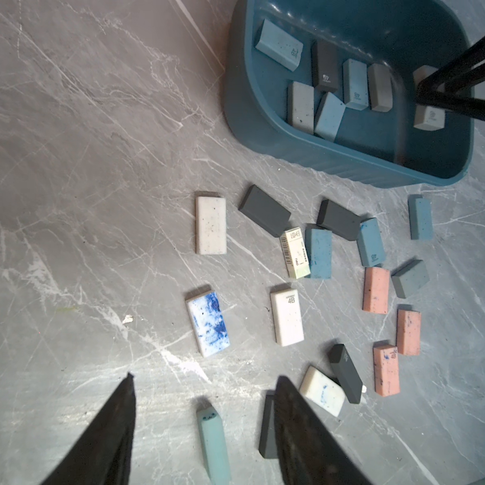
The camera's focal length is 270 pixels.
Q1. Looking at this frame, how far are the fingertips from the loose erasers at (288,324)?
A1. 165 millimeters

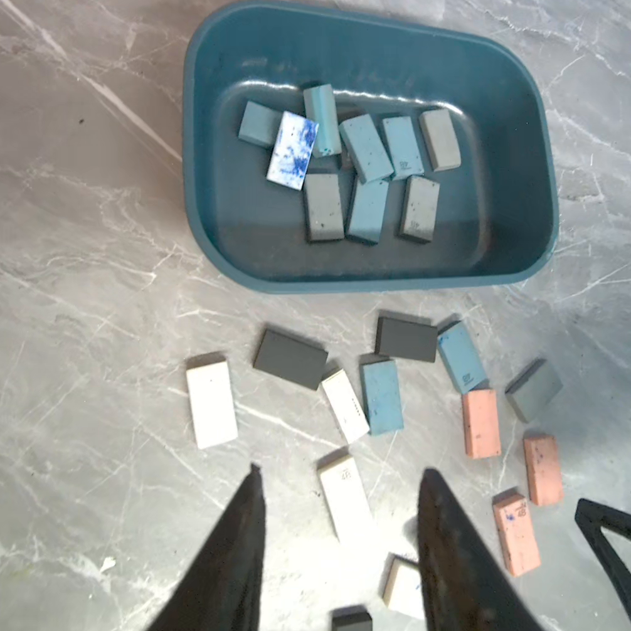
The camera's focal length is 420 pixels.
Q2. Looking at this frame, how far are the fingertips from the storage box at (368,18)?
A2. 260 millimeters

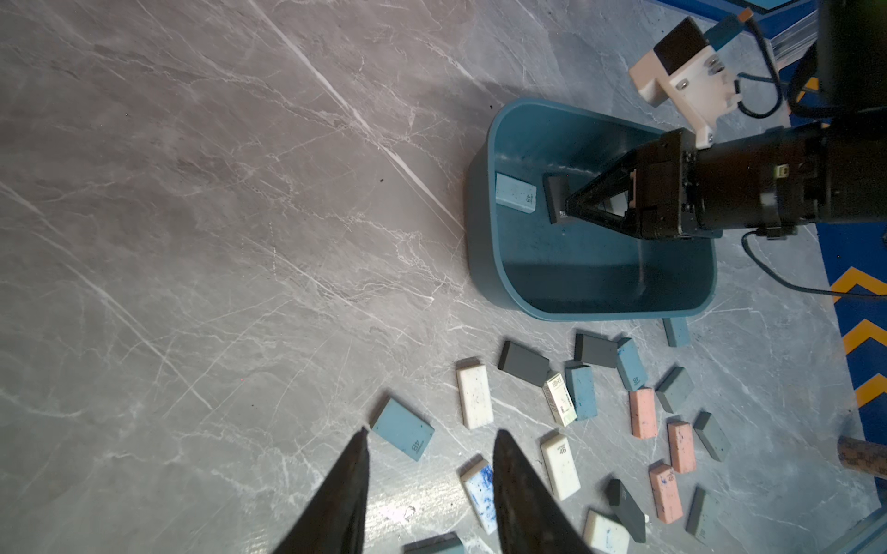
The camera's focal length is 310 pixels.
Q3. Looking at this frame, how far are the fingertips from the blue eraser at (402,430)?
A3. 152 millimeters

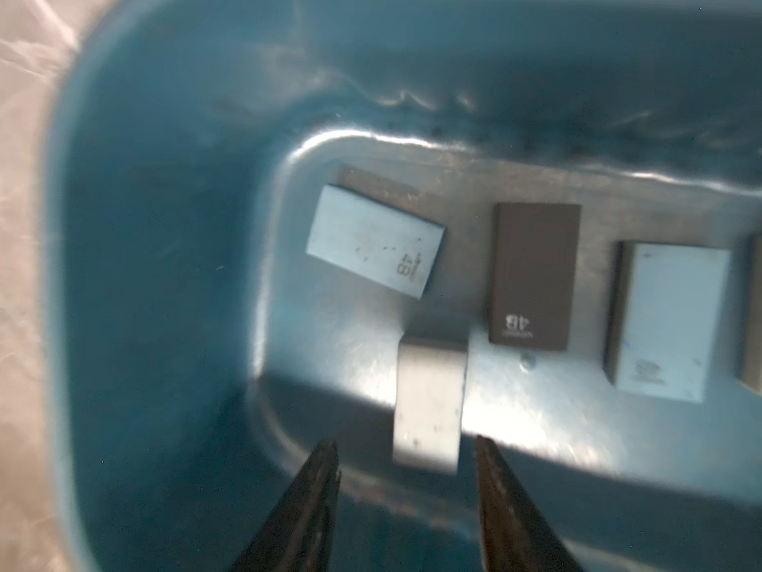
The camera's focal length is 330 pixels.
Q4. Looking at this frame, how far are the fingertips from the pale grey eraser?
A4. 26 millimeters

